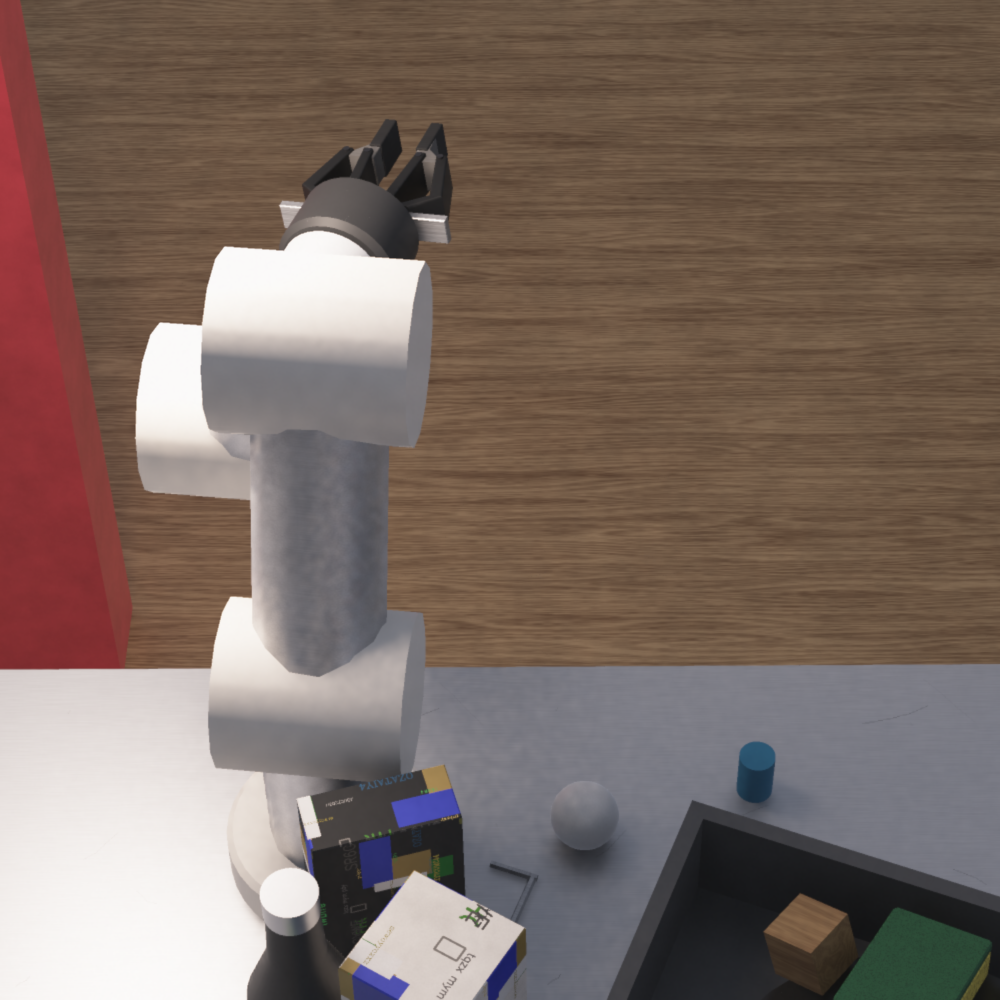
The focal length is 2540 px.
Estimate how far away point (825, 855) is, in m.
1.496
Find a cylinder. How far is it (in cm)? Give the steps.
Pixel: (755, 772)
Edges: (752, 802), (758, 742)
Size in the image = √((758 - 752)² + (802 - 742)²) = 60 px
Actual size ≈ 4.0 cm
Depth = focal length · actual size / size in the image = 2540 · 4.0 / 60 = 169.3 cm
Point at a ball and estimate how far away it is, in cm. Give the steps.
Pixel: (584, 815)
Edges: (585, 781), (585, 849)
Size in the image = 849 - 781 = 68 px
Actual size ≈ 4.2 cm
Depth = focal length · actual size / size in the image = 2540 · 4.2 / 68 = 156.9 cm
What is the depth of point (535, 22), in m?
3.564
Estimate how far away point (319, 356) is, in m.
1.326
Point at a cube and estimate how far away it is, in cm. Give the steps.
Pixel: (811, 944)
Edges: (782, 975), (841, 911)
Size in the image = √((841 - 782)² + (975 - 911)²) = 87 px
Actual size ≈ 5.3 cm
Depth = focal length · actual size / size in the image = 2540 · 5.3 / 87 = 154.7 cm
